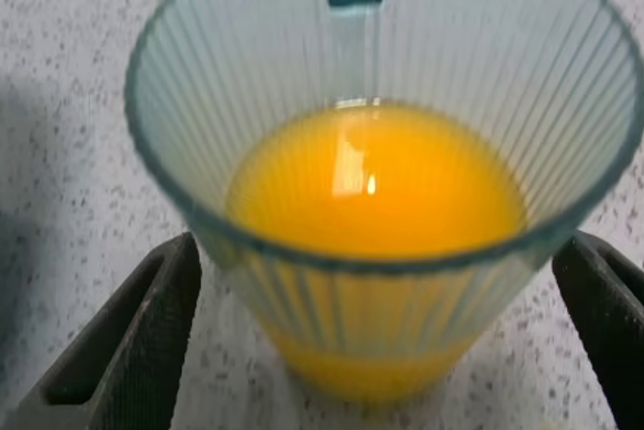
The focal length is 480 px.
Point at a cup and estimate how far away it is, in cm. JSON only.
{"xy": [380, 319], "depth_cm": 7.2}
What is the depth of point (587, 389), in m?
0.156
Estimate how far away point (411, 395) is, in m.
0.153
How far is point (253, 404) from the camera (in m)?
0.157
